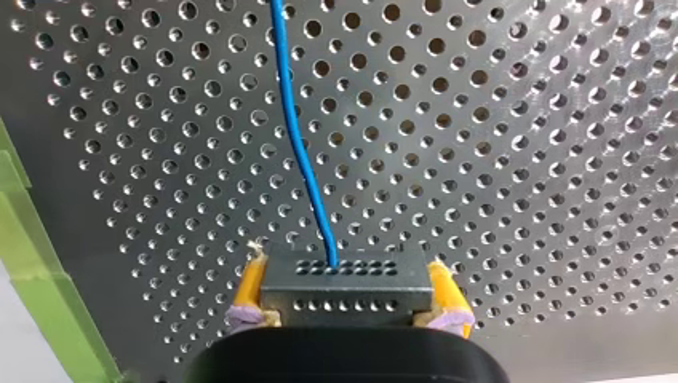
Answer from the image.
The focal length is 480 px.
### I need to know which is nearer the camera, the perforated metal table at (x=518, y=160) or the point at (x=554, y=323).
The perforated metal table at (x=518, y=160).

### When you look at this photo, can you tell me which of the two, the point at (x=658, y=219) or the point at (x=127, y=343), is positioned farther away from the camera that took it?
The point at (x=127, y=343).

### Camera distance of the point at (x=538, y=268)? Report lengths in cm.
31.4 cm.

### What's the distance between the perforated metal table at (x=518, y=160) and the point at (x=605, y=327)? Report lengths in cm.
14.6 cm.

### Compute the depth of the point at (x=66, y=169) in camera coordinates. Report lengths in cm.
28.9 cm.

